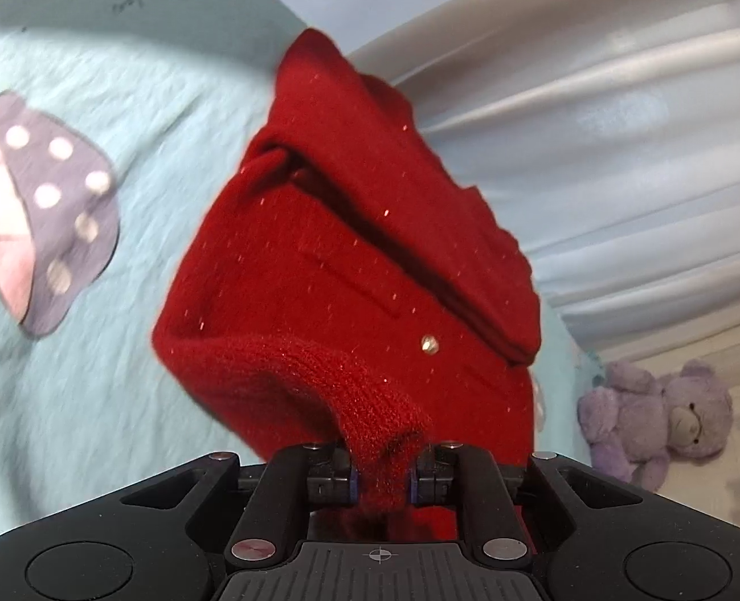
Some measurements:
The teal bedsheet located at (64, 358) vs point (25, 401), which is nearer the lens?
Comparing how far the teal bedsheet located at (64, 358) and point (25, 401) are from the camera, the nearer is point (25, 401).
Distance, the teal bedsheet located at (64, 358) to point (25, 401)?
The segment joining the teal bedsheet located at (64, 358) and point (25, 401) has a length of 30 millimetres.
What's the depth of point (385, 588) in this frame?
The camera is separated from point (385, 588) by 50 millimetres.
